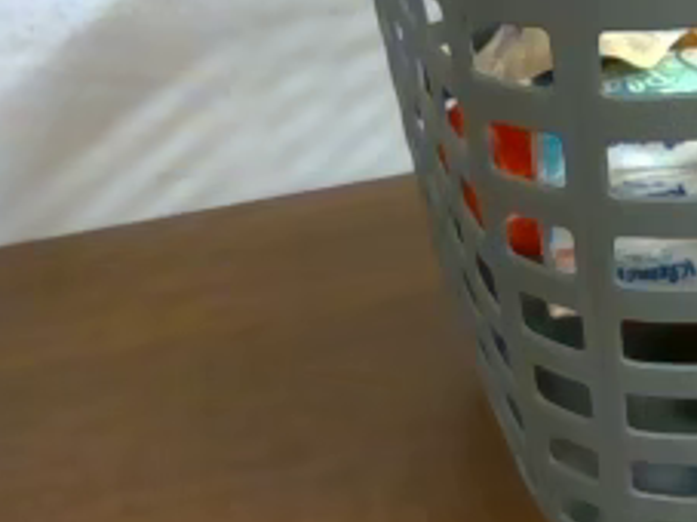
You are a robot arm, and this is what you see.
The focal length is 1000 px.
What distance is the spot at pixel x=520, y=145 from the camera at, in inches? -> 9.0 inches.
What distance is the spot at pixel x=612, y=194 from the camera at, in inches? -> 8.0 inches.
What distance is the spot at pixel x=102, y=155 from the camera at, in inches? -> 24.2 inches.
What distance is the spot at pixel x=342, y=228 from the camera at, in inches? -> 22.8 inches.
